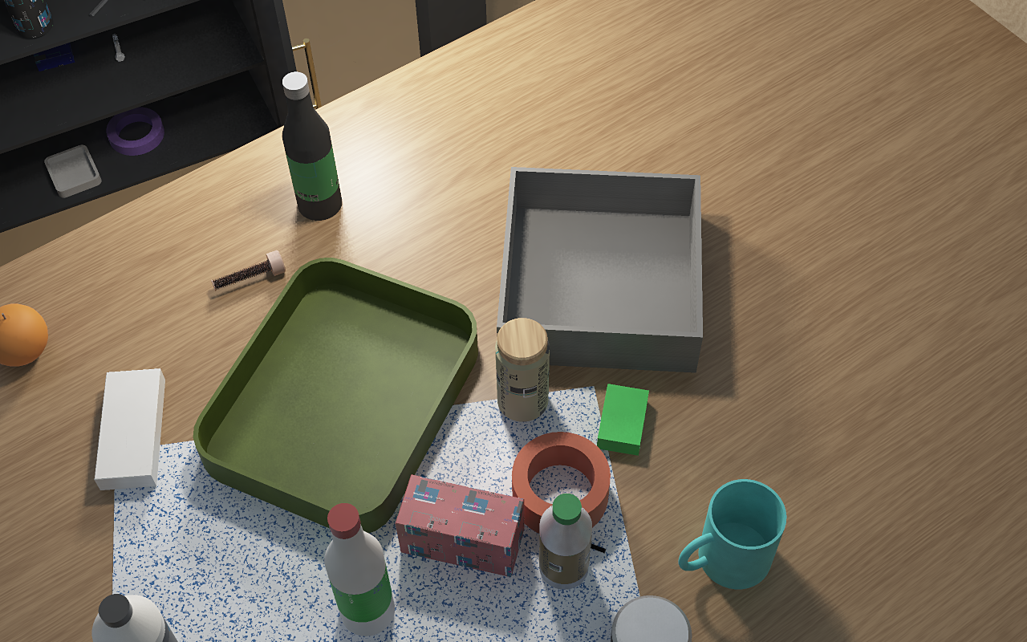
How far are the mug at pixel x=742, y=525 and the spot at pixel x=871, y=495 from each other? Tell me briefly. It's about 0.16m.
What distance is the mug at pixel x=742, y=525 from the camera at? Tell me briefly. 1.51m, roughly.
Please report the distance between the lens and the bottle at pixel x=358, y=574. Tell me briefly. Roughly 1.32m from the viewpoint.
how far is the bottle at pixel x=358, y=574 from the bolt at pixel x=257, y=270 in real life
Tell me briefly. My estimate is 0.52m.
